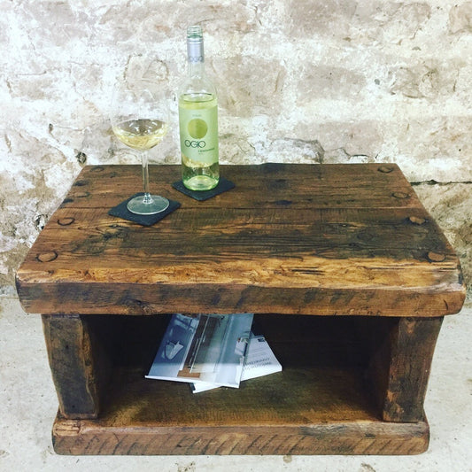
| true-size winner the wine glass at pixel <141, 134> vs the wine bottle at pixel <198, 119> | The wine bottle. |
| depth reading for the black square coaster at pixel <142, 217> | 1.5 m. |
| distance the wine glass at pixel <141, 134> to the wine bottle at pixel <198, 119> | 0.1 m. |
